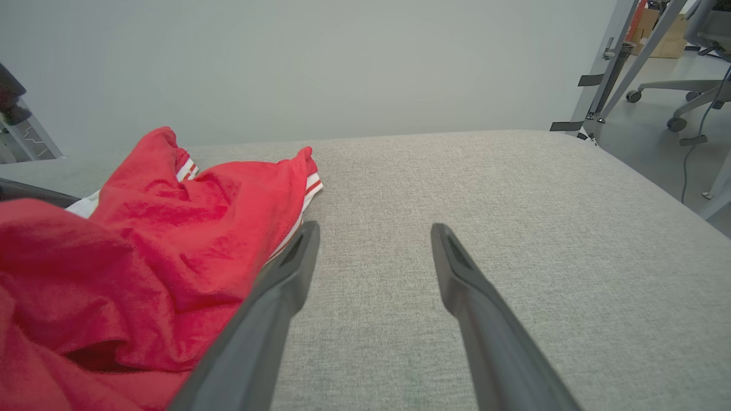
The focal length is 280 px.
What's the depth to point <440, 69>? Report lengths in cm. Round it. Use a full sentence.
Point <440, 69> sits 48 cm from the camera.
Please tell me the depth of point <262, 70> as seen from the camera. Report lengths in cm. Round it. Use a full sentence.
In camera coordinates, point <262, 70> has a depth of 49 cm.
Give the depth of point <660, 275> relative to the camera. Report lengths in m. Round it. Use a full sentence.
Relative to the camera, point <660, 275> sits at a depth of 0.19 m.
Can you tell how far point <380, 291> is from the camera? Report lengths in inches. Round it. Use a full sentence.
From the viewpoint of this photo, point <380, 291> is 7 in away.
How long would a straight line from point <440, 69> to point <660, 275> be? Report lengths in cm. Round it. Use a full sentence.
Taking depth into account, point <440, 69> and point <660, 275> are 41 cm apart.
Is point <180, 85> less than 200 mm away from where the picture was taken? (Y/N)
N
